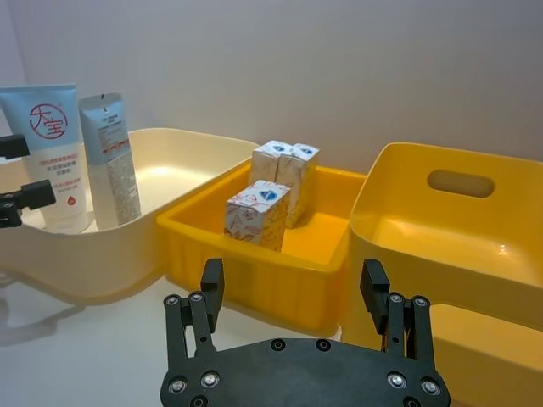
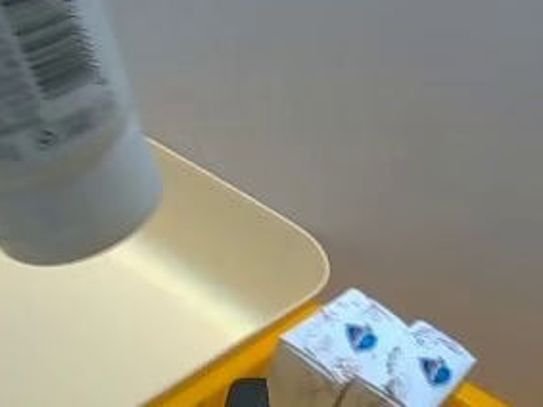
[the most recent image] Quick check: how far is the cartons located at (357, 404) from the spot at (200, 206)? I'd say 21.7 cm.
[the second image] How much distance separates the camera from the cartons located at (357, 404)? That's 31.1 cm.
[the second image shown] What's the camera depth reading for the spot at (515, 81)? 35.1 cm, roughly.
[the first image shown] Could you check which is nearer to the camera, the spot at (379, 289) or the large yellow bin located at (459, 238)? The spot at (379, 289) is the nearer one.
